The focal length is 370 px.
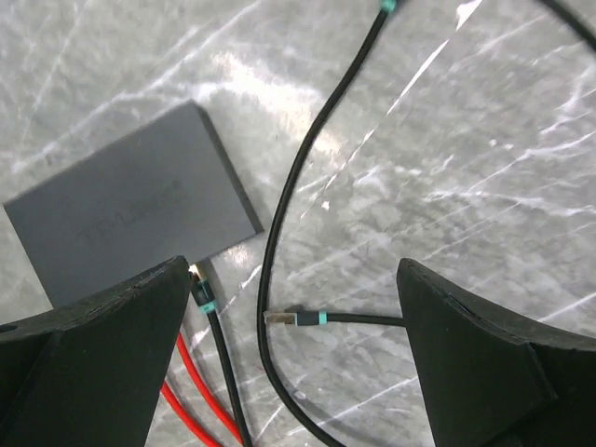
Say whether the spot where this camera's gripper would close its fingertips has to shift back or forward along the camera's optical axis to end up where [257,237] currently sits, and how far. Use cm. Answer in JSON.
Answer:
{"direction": "forward", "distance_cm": 11.8}

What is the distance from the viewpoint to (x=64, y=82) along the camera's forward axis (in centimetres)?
27.5

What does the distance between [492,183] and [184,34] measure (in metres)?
0.243

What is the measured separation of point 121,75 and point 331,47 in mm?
156

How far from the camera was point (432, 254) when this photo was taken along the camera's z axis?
0.841ft

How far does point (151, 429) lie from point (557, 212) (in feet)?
1.115

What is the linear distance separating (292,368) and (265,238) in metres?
0.098

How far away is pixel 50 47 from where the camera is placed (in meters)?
0.275

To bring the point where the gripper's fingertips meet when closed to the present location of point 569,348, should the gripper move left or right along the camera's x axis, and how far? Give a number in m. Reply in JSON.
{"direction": "right", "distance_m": 0.049}

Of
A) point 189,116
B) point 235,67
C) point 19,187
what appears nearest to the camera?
point 189,116

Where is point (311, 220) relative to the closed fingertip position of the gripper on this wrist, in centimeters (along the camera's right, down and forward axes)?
(1.0, -1.9, 11.4)

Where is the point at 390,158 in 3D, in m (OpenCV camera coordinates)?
(0.060, -0.044, 0.255)

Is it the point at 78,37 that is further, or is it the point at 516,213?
the point at 78,37

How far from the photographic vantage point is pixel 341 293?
26.4 centimetres

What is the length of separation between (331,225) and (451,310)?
0.556ft

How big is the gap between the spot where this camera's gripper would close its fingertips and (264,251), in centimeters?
12.1

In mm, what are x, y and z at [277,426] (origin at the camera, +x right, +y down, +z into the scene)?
(-21, 155, 274)

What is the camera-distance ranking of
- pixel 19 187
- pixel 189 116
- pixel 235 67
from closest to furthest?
pixel 189 116 → pixel 235 67 → pixel 19 187

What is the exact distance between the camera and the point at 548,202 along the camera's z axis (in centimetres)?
24.7

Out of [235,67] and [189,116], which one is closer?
[189,116]

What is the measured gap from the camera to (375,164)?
0.842 feet

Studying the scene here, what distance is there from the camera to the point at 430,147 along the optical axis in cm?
25.2

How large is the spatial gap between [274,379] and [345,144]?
0.576 ft

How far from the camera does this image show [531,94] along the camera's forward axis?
24.4 centimetres

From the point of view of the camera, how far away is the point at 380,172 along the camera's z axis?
0.842ft

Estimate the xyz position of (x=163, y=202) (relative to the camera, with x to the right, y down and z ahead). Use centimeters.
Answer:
(-9.6, -1.3, 24.7)
